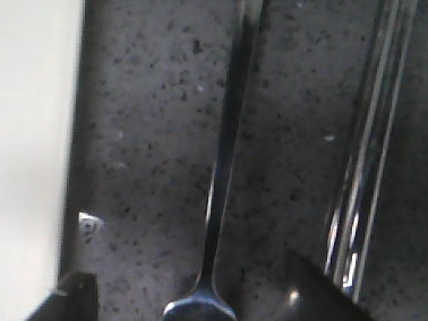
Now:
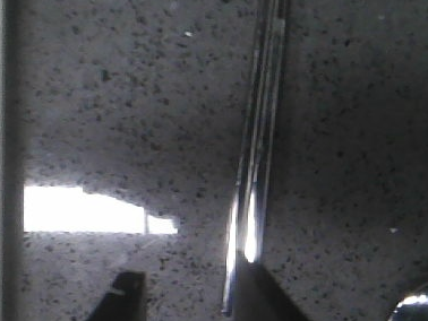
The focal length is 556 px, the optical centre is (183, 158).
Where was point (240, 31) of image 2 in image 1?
[360, 7]
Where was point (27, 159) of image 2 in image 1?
[96, 139]
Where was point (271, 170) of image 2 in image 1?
[380, 172]
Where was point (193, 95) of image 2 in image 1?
[297, 78]
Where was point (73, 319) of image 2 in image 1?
out of view
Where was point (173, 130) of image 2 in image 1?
[270, 118]
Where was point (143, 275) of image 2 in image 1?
on the gripper
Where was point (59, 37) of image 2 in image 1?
out of view
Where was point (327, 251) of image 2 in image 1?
out of view
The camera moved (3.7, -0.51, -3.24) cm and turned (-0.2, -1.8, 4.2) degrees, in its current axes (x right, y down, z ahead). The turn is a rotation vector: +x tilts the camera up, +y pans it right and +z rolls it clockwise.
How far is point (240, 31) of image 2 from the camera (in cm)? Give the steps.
Same point in image 1: (360, 7)
Lens distortion: small
Without the rotation = (360, 7) rotated by (0.2, 1.8, -4.2) degrees = (368, -10)
Disparity in x = 368 − 240 = 128 px
Pixels from centre = 368 − 183 = 185 px
Depth = (focal length × move right − pixels from centre × move ahead) ÷ disparity = (556 × 3.7 − 185 × (-3.24)) ÷ 128 = (2057.2 − (-599.4)) ÷ 128 = 2656.6 ÷ 128 = 20.8 cm
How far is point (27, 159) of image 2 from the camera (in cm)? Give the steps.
Same point in image 1: (96, 139)
Lens distortion: small
Without the rotation = (96, 139) rotated by (0.2, 1.8, -4.2) degrees = (113, 143)
Disparity in x = 113 − 27 = 86 px
Pixels from centre = 113 − 183 = -70 px
Depth = (focal length × move right − pixels from centre × move ahead) ÷ disparity = (556 × 3.7 − (-70) × (-3.24)) ÷ 86 = (2057.2 − 226.8) ÷ 86 = 1830.4 ÷ 86 = 21.3 cm
